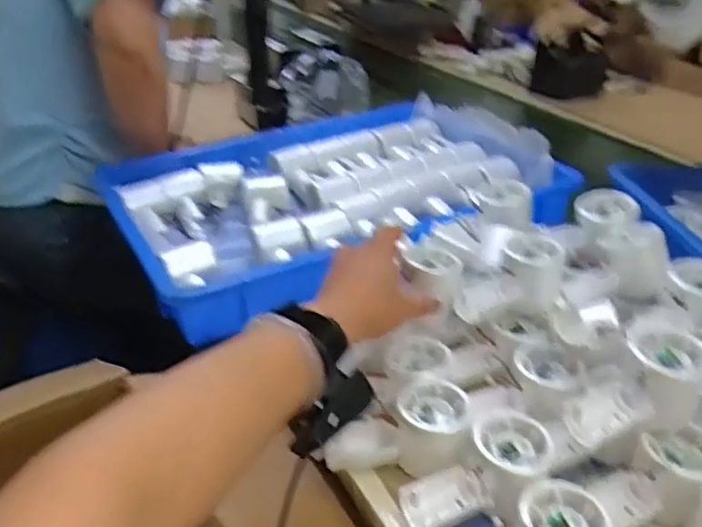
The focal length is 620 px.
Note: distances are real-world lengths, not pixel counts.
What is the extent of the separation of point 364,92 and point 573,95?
0.590 metres

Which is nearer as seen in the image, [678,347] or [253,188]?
[678,347]

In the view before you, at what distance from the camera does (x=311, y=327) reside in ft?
1.409

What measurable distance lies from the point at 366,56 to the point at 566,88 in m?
0.639

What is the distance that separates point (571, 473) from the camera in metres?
0.511

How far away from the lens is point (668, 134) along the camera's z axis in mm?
1286

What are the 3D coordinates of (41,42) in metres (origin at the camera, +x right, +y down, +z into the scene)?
(-0.430, -0.308, 0.865)

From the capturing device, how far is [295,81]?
110.8cm

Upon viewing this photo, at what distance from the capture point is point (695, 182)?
0.963 meters

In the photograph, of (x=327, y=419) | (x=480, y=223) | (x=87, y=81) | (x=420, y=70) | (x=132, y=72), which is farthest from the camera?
(x=420, y=70)

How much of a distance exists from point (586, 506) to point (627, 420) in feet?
0.252

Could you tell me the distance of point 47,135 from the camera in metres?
0.896

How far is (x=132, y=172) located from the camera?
2.891ft

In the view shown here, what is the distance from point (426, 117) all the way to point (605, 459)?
0.670 meters

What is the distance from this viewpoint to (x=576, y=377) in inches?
20.77

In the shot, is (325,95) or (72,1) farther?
(325,95)

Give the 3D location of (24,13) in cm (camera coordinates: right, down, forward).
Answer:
(-44.8, -34.3, 85.3)

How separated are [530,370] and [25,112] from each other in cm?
77.5

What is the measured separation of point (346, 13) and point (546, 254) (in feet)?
5.059

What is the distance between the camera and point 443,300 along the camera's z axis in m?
0.566

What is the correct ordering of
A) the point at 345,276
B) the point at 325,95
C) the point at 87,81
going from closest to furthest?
the point at 345,276
the point at 87,81
the point at 325,95

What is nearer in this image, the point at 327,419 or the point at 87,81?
the point at 327,419

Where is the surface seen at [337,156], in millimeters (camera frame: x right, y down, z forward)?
(-20, -165, 958)
